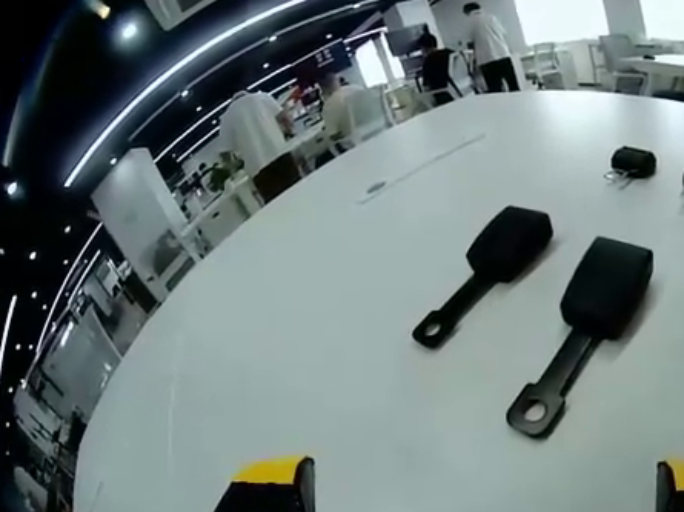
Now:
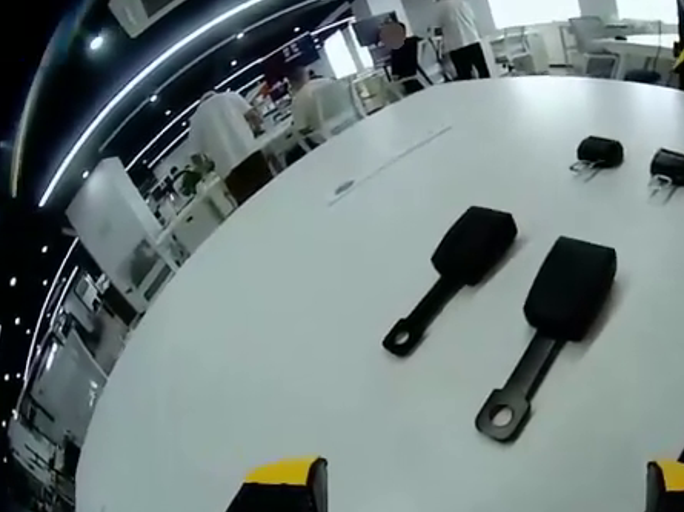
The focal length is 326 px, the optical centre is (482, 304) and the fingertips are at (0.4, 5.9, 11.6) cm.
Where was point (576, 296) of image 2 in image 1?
[614, 295]
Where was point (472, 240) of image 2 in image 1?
[508, 239]
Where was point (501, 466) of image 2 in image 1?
[531, 463]
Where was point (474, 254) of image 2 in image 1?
[509, 252]
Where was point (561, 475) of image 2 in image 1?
[594, 474]
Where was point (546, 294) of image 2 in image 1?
[583, 292]
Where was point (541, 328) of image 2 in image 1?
[577, 325]
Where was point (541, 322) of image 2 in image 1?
[578, 319]
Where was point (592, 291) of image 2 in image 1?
[629, 291]
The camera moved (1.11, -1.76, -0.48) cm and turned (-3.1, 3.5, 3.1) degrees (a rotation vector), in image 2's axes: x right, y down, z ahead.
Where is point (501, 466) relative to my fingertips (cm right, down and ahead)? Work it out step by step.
In image 1: (531, 463)
Lens distortion: noticeable, but triangulation still works here
Without the rotation = (531, 463) rotated by (3.1, -3.5, -3.1) degrees = (518, 438)
Disparity in y = 438 - 466 = -28 px
Pixels from centre = 438 - 304 = 134 px
Depth = (focal length × move down - pixels from centre × move ahead) / disparity = (326 × (-1.76) - 134 × (-0.48)) / (-28) = (-573.76 - (-64.32)) / (-28) = -509.44 / (-28) = 18.2 cm
Right of the camera ≈ 1.2 cm
Down from the camera ≈ 9.9 cm
From the fingertips = (right, down, depth) - fingertips = (1.2, 9.9, 18.2) - (0.4, 5.9, 11.6) = (0.8, 4.0, 6.6) cm
Between the fingers? no
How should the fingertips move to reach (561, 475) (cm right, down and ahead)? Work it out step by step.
In image 1: (594, 474)
Lens distortion: noticeable, but triangulation still works here
Without the rotation = (594, 474) rotated by (3.1, -3.5, -3.1) degrees = (578, 444)
Disparity in y = 444 - 475 = -31 px
Pixels from centre = 444 - 304 = 140 px
Depth = (focal length × move down - pixels from centre × move ahead) / disparity = (326 × (-1.76) - 140 × (-0.48)) / (-31) = (-573.76 - (-67.2)) / (-31) = -506.56 / (-31) = 16.3 cm
Right of the camera ≈ 4.5 cm
Down from the camera ≈ 9.7 cm
From the fingertips = (right, down, depth) - fingertips = (4.5, 9.7, 16.3) - (0.4, 5.9, 11.6) = (4.1, 3.8, 4.7) cm
Between the fingers? no
